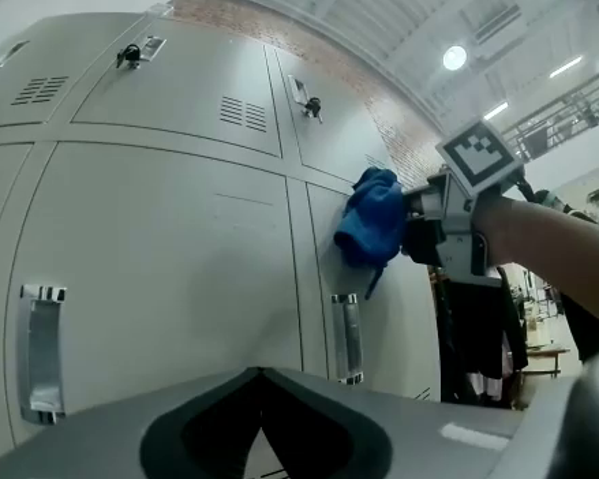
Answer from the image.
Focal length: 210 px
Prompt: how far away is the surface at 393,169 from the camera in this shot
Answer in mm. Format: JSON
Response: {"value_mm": 488}

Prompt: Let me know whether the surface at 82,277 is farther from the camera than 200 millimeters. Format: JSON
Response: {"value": false}

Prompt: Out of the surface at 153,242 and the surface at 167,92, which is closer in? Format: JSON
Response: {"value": "surface at 153,242"}

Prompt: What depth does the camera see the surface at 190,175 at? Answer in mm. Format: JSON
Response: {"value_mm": 188}

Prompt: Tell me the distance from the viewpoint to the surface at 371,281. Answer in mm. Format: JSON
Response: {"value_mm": 269}

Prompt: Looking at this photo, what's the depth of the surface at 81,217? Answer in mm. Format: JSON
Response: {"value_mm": 115}

